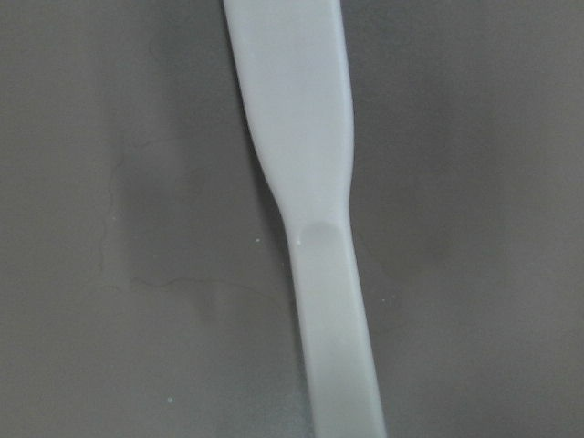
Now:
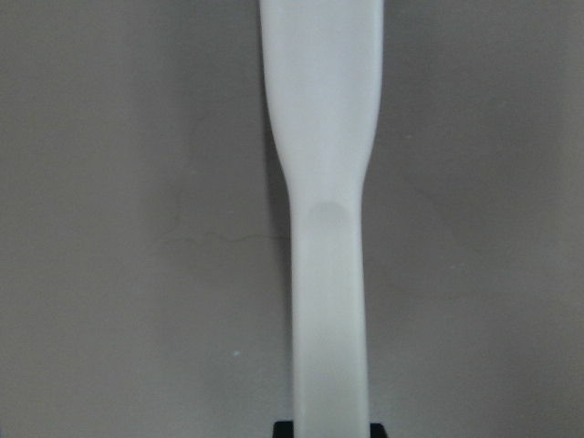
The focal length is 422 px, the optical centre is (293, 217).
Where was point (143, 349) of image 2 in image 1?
[77, 399]
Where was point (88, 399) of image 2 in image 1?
out of view
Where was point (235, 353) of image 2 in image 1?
[171, 399]
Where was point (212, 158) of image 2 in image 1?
[131, 203]
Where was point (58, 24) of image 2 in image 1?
out of view
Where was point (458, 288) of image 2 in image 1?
[392, 321]
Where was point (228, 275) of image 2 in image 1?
[157, 320]
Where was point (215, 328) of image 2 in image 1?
[149, 374]
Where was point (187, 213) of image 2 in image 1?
[111, 260]
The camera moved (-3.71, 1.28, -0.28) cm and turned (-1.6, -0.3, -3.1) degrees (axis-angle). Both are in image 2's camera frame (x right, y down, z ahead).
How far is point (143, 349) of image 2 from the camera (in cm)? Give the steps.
Same point in image 1: (77, 399)
Lens distortion: small
Without the rotation = (77, 399) rotated by (1.6, 0.3, 3.1) degrees = (73, 373)
Shift in x = 73 − 143 = -70 px
Pixels from centre = 73 − 293 = -220 px
Depth = (focal length × move right − pixels from centre × move ahead) / shift = (422 × (-3.71) − (-220) × (-0.28)) / (-70) = (-1565.62 − 61.6) / (-70) = -1627.22 / (-70) = 23.2 cm
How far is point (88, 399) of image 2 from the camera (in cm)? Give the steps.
Same point in image 1: out of view, so can't triangulate
Depth by eye ≈ 23.9 cm
